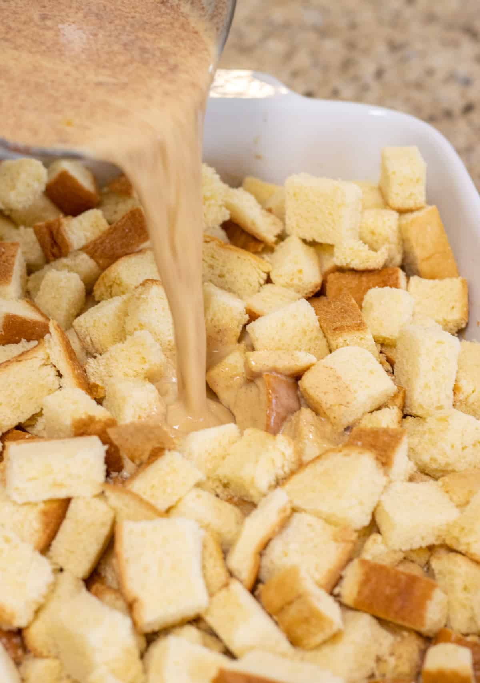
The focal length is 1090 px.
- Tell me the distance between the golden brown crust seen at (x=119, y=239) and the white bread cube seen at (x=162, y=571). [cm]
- 14.5 centimeters
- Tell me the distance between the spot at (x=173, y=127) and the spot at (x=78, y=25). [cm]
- 5.0 centimeters
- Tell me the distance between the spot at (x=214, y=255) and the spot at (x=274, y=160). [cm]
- 6.5 centimeters
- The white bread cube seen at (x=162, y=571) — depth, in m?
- Maybe 0.304 meters.
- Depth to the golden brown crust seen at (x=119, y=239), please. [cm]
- That's 40.3 centimeters.
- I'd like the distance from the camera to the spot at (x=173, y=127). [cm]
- 31.8 centimeters, roughly.
